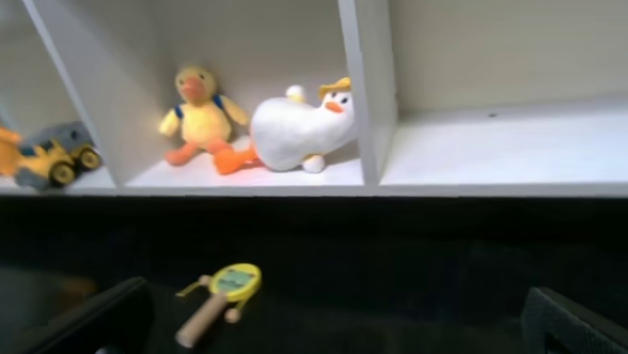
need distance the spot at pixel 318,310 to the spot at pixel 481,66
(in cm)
34.6 cm
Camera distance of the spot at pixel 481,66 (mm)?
428 mm
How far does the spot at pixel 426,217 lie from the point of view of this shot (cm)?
40.5 cm
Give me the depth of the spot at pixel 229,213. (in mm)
500 mm
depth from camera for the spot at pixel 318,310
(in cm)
31.3 cm
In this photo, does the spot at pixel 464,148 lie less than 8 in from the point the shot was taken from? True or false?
false
